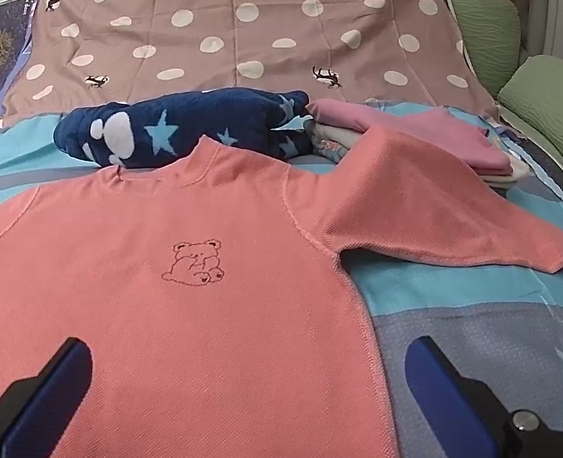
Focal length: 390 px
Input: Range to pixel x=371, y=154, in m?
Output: About 0.344 metres from the camera.
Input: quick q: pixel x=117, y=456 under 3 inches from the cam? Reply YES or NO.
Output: NO
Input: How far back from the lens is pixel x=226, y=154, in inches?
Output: Looks like 16.4 inches.
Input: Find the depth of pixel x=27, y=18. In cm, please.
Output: Close to 99.4 centimetres.
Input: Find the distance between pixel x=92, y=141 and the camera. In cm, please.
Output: Roughly 50.1 centimetres.
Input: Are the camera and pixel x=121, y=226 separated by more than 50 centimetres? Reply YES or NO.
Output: NO
